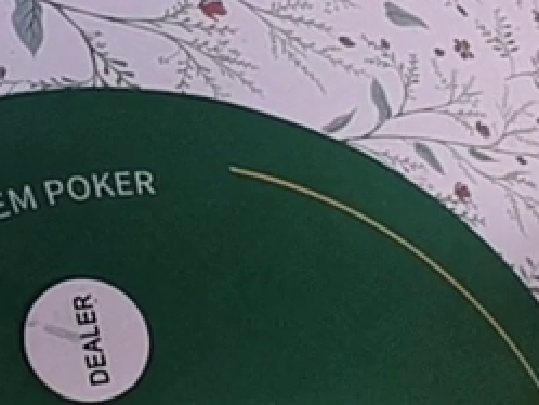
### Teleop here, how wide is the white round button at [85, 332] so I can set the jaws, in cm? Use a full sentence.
The width across the white round button at [85, 332] works out to 4.6 cm.

